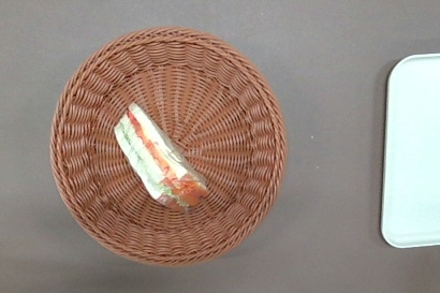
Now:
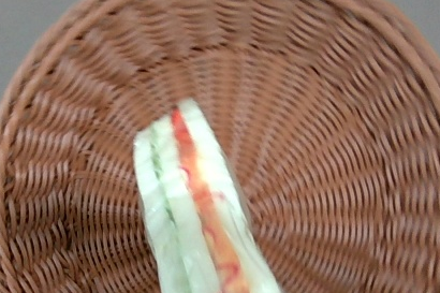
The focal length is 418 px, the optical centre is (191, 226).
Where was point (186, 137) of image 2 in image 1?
[136, 122]
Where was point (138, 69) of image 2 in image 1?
[104, 96]
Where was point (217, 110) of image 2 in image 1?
[147, 102]
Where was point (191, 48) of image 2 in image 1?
[124, 77]
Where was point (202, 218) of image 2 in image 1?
[151, 154]
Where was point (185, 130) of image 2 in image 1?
[134, 119]
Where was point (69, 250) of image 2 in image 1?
[102, 196]
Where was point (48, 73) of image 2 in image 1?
[66, 115]
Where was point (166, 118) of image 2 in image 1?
[125, 115]
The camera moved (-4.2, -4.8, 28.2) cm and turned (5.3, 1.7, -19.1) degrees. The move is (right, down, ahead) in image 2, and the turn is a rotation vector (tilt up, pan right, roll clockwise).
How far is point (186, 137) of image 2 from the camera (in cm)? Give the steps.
In image 1: (136, 122)
Lens distortion: small
With the camera's turn undone = (136, 122) rotated by (-5.3, -1.7, 19.1) degrees = (155, 147)
Parallax in x = 155 − 186 = -31 px
Pixels from centre = 155 − 191 = -36 px
Depth = (focal length × move right − pixels from centre × move ahead) / parallax = (418 × (-4.2) − (-36) × 28.2) / (-31) = (-1755.6 − (-1015.2)) / (-31) = -740.4 / (-31) = 23.9 cm
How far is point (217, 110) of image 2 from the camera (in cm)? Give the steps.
In image 1: (147, 102)
Lens distortion: small
With the camera's turn undone = (147, 102) rotated by (-5.3, -1.7, 19.1) degrees = (172, 133)
Parallax in x = 172 − 217 = -45 px
Pixels from centre = 172 − 191 = -19 px
Depth = (focal length × move right − pixels from centre × move ahead) / parallax = (418 × (-4.2) − (-19) × 28.2) / (-45) = (-1755.6 − (-535.8)) / (-45) = -1219.8 / (-45) = 27.1 cm
